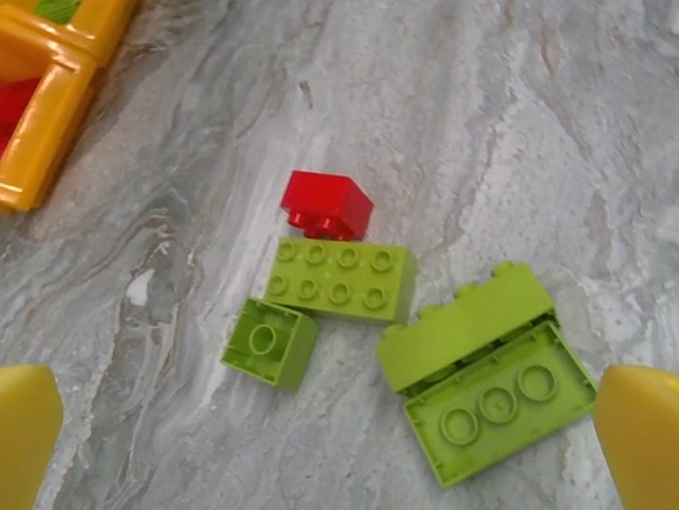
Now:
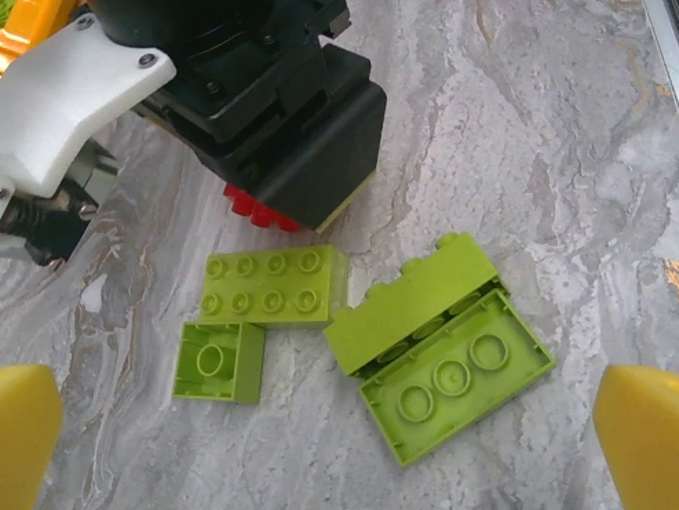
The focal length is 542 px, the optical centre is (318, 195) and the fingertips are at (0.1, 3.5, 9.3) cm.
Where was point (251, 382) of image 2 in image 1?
[295, 378]
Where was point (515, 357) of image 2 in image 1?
[564, 391]
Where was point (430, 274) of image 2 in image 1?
[483, 300]
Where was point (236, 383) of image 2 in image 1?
[281, 371]
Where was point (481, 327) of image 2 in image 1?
[530, 357]
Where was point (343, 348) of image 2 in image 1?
[392, 364]
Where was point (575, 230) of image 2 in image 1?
[630, 269]
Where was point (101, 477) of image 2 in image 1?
[137, 467]
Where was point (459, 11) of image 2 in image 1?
[523, 41]
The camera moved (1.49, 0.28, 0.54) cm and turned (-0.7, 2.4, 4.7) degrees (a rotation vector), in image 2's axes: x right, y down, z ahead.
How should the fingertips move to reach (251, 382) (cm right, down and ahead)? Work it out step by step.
In image 1: (295, 378)
Lens distortion: small
With the camera's turn undone = (295, 378) rotated by (0.7, -2.4, -4.7) degrees = (287, 373)
Disparity in x = 287 − 251 = 36 px
Pixels from centre = 287 − 318 = -31 px
Depth = (focal length × move right − pixels from centre × move ahead) / disparity = (542 × 1.49 − (-31) × 0.54) / 36 = (807.58 − (-16.74)) / 36 = 824.32 / 36 = 22.9 cm
Right of the camera = (x − centre x) × depth / focal length = (251 − 318) × 22.9 / 542 = -2.8 cm
Down from the camera = (y − centre y) × depth / focal length = (382 − 195) × 22.9 / 542 = 7.9 cm
Offset = (right, down, depth) − fingertips = (-2.8, 7.9, 22.9) − (0.1, 3.5, 9.3) = (-2.9, 4.4, 13.6) cm
Between the fingers? no
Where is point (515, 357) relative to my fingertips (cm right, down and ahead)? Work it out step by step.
In image 1: (564, 391)
Lens distortion: small
With the camera's turn undone = (564, 391) rotated by (0.7, -2.4, -4.7) degrees = (551, 361)
Disparity in x = 551 − 515 = 36 px
Pixels from centre = 551 − 318 = 233 px
Depth = (focal length × move right − pixels from centre × move ahead) / disparity = (542 × 1.49 − 233 × 0.54) / 36 = (807.58 − 125.82) / 36 = 681.76 / 36 = 18.9 cm
Right of the camera = (x − centre x) × depth / focal length = (515 − 318) × 18.9 / 542 = 6.9 cm
Down from the camera = (y − centre y) × depth / focal length = (357 − 195) × 18.9 / 542 = 5.6 cm
Offset = (right, down, depth) − fingertips = (6.9, 5.6, 18.9) − (0.1, 3.5, 9.3) = (6.8, 2.1, 9.6) cm
Between the fingers? no
